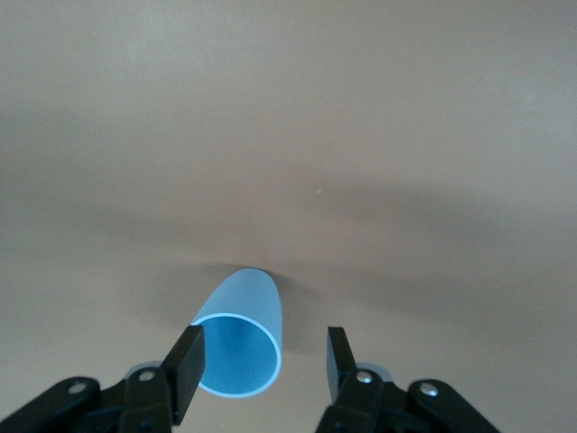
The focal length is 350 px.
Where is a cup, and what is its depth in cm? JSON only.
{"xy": [241, 315], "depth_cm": 25.2}
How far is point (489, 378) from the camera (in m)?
0.389
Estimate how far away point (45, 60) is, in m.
0.307
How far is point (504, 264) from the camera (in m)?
0.347
